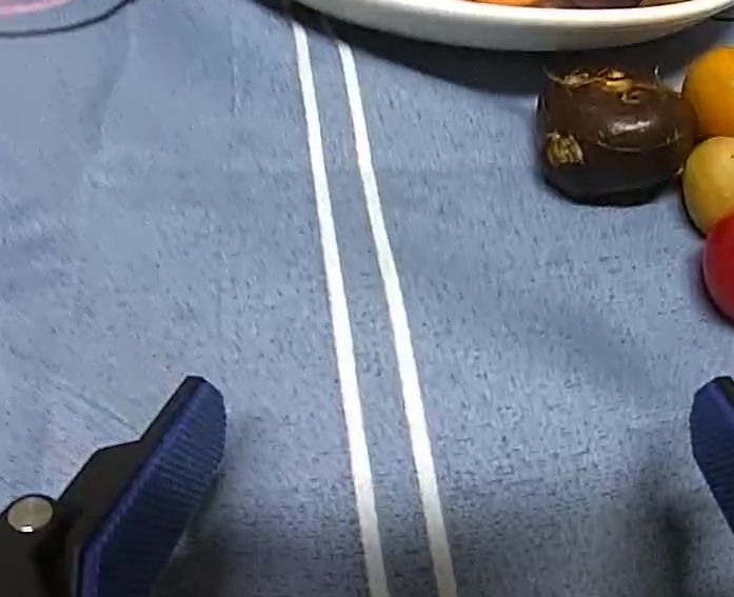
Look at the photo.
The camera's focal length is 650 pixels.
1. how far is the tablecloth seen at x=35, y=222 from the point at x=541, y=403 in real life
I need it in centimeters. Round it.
approx 14 centimeters
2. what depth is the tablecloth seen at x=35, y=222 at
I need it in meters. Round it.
The tablecloth seen at x=35, y=222 sits about 0.16 meters away.
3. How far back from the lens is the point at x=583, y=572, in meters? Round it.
Around 0.12 meters.
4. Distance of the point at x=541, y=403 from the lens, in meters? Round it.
Maybe 0.14 meters.
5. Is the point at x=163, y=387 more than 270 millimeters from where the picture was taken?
Nope.
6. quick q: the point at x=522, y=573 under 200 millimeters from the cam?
Yep.
